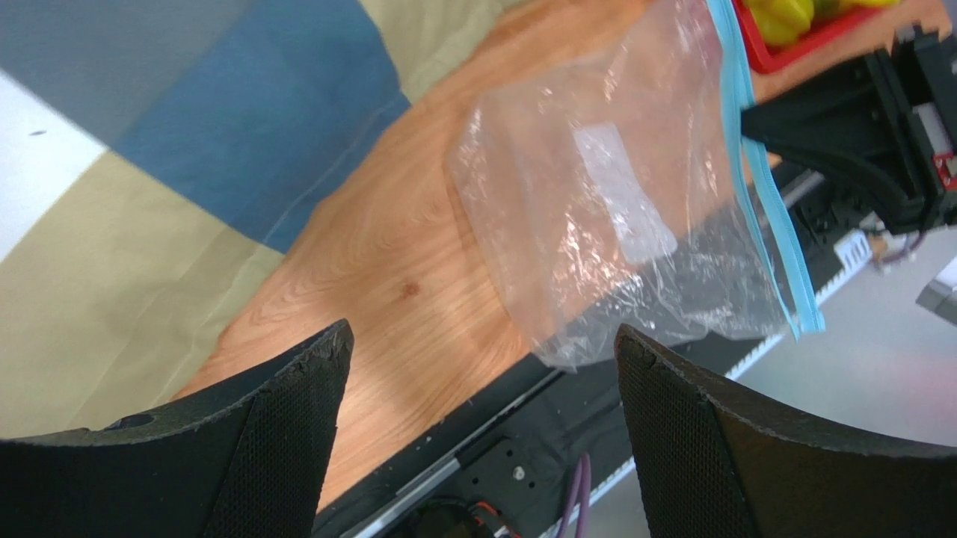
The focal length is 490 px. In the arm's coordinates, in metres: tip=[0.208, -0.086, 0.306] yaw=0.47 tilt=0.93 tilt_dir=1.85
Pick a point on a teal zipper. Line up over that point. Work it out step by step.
Teal zipper: pixel (739, 99)
Where the gripper would land: (404, 302)
Error right in the picture ≈ 0.208 m
Error up in the picture ≈ 0.143 m
Picture right, in the arm's axes = (cos(yaw), sin(yaw)) = (cos(0.47), sin(0.47)) = (0.892, 0.453)
Picture up, in the arm's axes = (-sin(yaw), cos(yaw)) = (-0.453, 0.892)
Move = error right × picture right + error up × picture up = 0.208 × (0.892, 0.453) + 0.143 × (-0.453, 0.892) = (0.121, 0.222) m
Target = tip + move = (0.208, -0.086) + (0.121, 0.222) = (0.329, 0.136) m
Distance to move = √(0.121² + 0.222²) = 0.253 m
Lined up before the move (within 0.02 m)? 0.253 ≥ 0.02, so no
